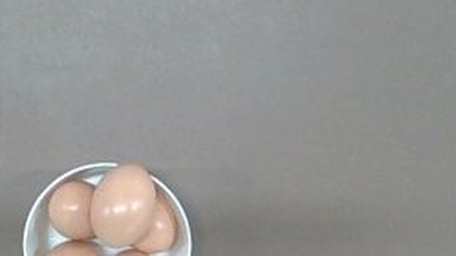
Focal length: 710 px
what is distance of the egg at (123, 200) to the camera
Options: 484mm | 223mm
484mm
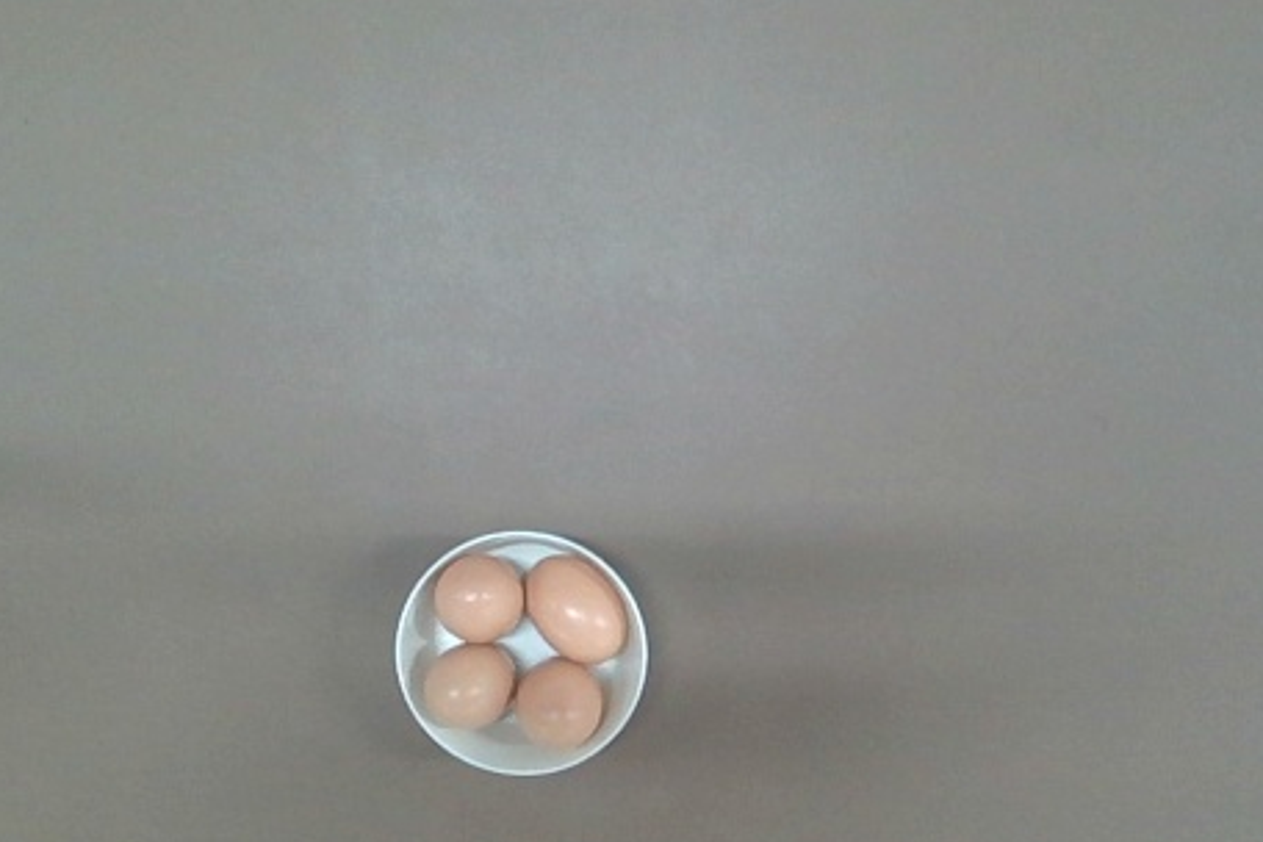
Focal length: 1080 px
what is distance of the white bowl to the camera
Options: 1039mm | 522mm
522mm
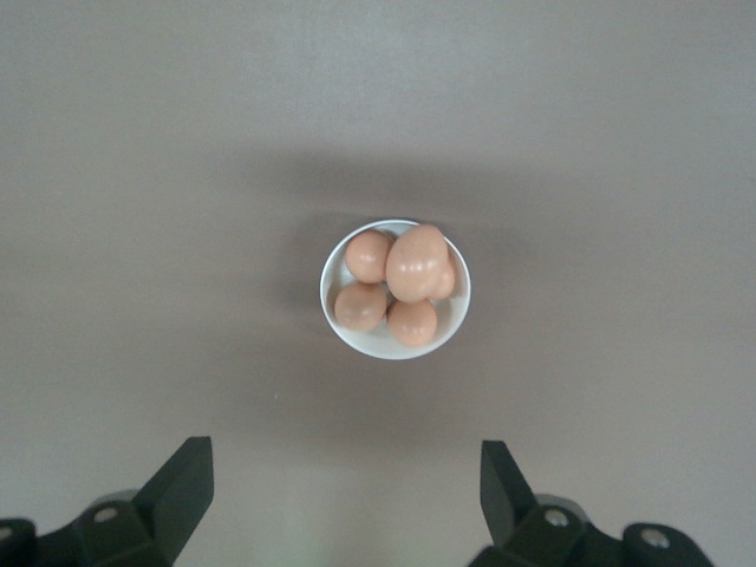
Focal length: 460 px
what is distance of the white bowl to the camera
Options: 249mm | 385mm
385mm
